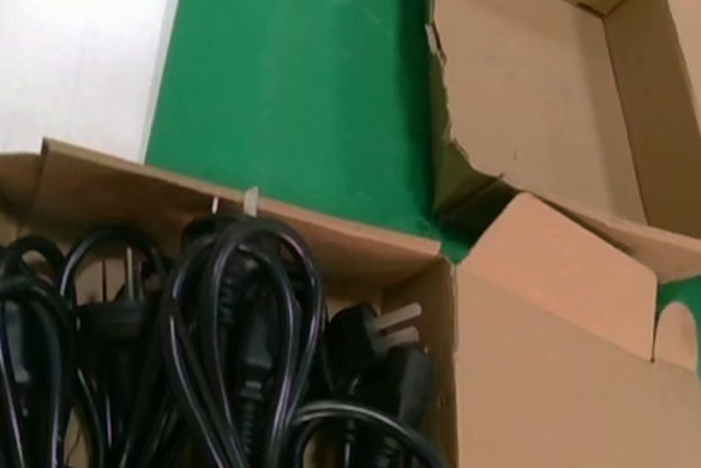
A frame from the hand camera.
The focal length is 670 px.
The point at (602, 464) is 3 centimeters above the work surface.
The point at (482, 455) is 5 centimeters above the work surface.
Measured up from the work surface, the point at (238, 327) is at 6 centimeters.
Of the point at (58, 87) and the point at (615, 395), the point at (58, 87) is lower.
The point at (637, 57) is 2 centimeters above the work surface.
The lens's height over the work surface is 28 centimeters.
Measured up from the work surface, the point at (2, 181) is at 3 centimeters.
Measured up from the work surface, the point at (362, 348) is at 4 centimeters.
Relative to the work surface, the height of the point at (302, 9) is 0 centimeters.
